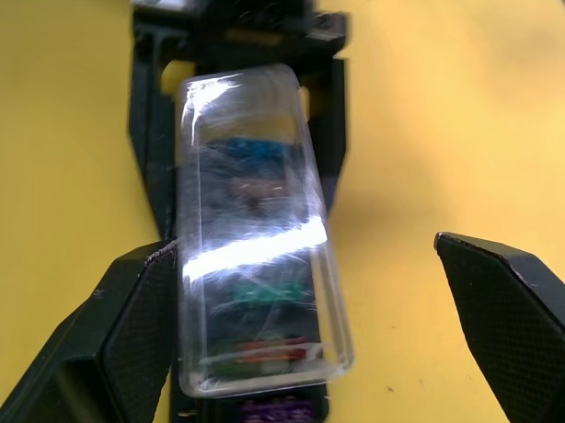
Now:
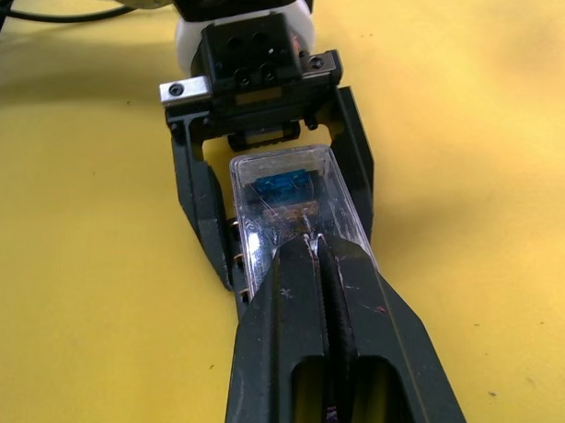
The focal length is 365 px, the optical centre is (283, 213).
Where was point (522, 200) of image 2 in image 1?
[455, 221]
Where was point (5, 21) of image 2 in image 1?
out of view
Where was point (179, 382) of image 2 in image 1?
hidden
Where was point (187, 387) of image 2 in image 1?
hidden
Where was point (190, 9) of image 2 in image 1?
out of view
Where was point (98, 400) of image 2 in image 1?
out of view
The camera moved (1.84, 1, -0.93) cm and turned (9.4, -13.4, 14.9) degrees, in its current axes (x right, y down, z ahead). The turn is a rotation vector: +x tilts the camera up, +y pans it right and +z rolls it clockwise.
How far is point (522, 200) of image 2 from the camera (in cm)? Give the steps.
In image 1: (455, 221)
Lens distortion: small
With the camera's turn undone = (455, 221) rotated by (-9.4, 13.4, -14.9) degrees = (580, 223)
Shift in x = 580 - 522 = 58 px
Pixels from centre = 580 - 283 = 297 px
Depth = (focal length * move right - pixels from centre * move ahead) / shift = (365 * 1.84 - 297 * (-0.93)) / 58 = (671.6 - (-276.21)) / 58 = 947.81 / 58 = 16.3 cm
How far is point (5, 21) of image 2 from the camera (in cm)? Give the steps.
In image 1: out of view, so can't triangulate
Depth by eye: about 29.4 cm
